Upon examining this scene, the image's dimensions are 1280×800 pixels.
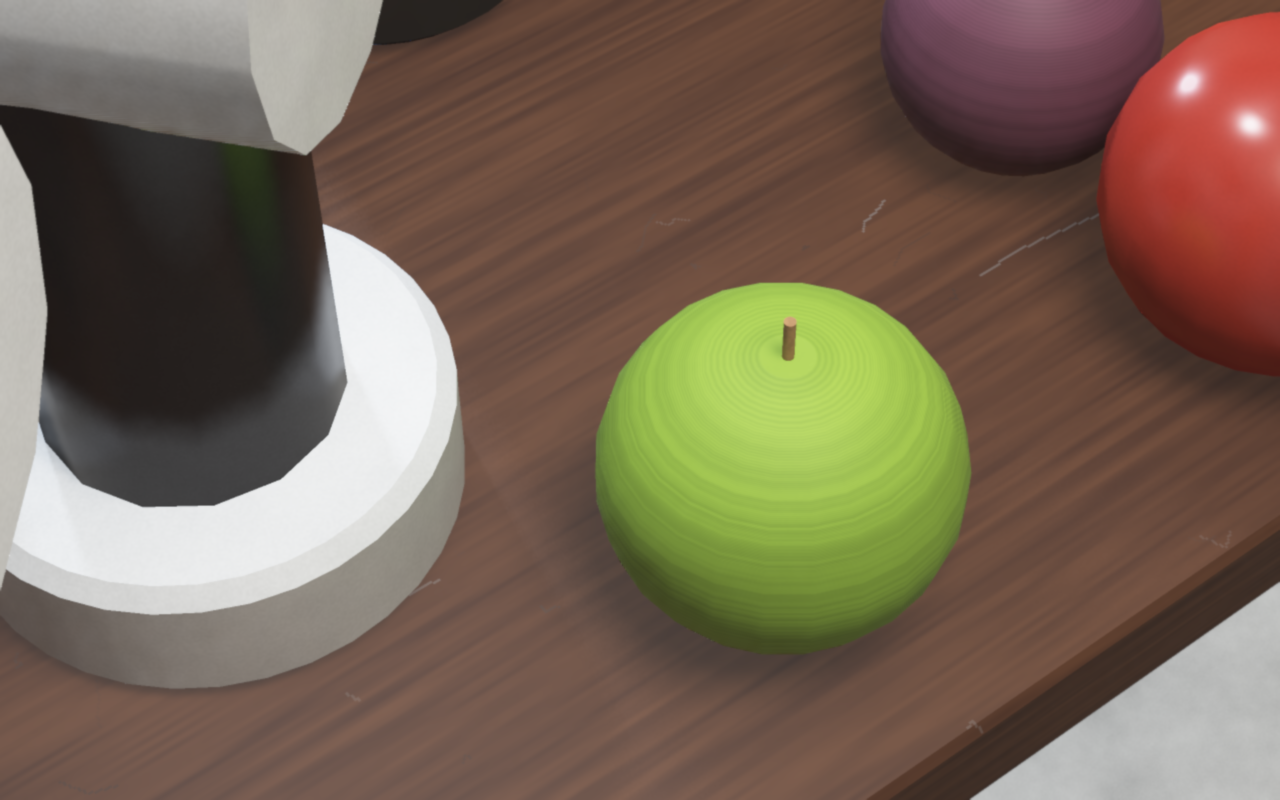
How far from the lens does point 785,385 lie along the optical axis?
0.471 meters

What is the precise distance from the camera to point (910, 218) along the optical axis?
594 mm

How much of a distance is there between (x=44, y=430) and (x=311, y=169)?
86mm

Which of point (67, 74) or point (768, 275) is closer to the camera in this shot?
point (67, 74)

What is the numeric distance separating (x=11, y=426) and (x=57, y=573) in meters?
0.186

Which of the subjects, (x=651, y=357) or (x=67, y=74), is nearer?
(x=67, y=74)

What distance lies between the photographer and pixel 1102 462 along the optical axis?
547 millimetres

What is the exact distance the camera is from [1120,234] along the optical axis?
21.15 inches

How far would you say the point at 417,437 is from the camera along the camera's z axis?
50.8 centimetres

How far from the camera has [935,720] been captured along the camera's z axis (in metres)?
0.505

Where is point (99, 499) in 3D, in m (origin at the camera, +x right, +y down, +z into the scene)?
(-0.110, 0.020, 0.499)

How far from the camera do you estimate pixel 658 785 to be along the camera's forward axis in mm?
496

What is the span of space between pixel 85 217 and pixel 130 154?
0.061 ft

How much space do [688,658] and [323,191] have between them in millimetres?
162

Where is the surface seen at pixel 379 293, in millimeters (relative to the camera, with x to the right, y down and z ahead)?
(-56, -23, 534)

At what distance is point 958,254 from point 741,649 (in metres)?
0.134

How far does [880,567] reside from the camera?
18.67 inches

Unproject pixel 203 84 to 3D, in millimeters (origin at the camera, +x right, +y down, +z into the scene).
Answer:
(-68, -49, 385)

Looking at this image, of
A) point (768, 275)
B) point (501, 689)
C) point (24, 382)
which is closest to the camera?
point (24, 382)

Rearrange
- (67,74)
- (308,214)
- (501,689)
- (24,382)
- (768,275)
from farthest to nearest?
1. (768,275)
2. (501,689)
3. (308,214)
4. (67,74)
5. (24,382)

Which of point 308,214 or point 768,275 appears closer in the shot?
point 308,214

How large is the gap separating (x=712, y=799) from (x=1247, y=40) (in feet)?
0.649

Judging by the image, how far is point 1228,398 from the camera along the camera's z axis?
1.831 feet
